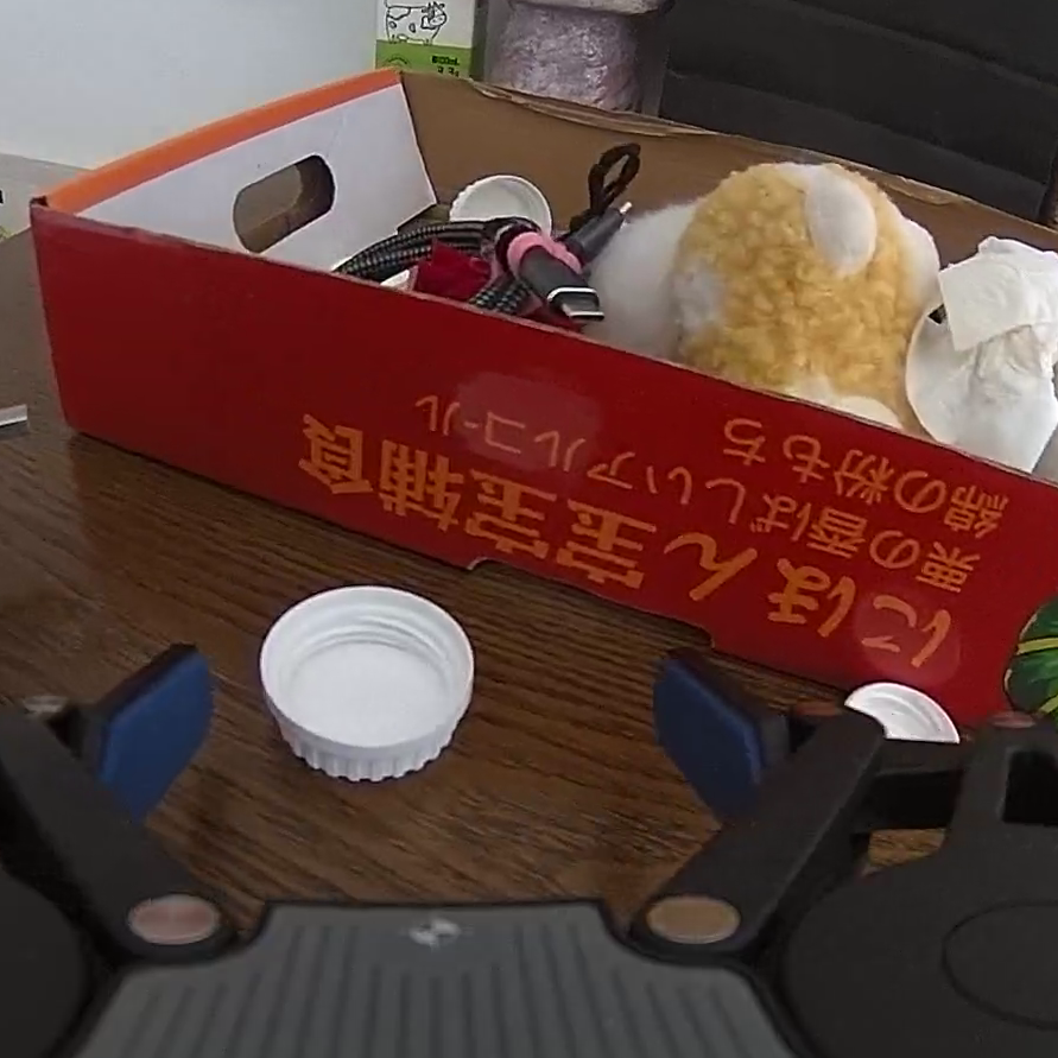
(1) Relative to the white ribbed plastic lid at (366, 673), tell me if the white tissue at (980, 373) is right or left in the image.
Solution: right
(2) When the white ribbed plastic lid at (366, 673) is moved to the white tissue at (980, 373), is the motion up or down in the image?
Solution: up
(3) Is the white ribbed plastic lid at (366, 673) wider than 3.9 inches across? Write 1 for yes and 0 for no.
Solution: 0
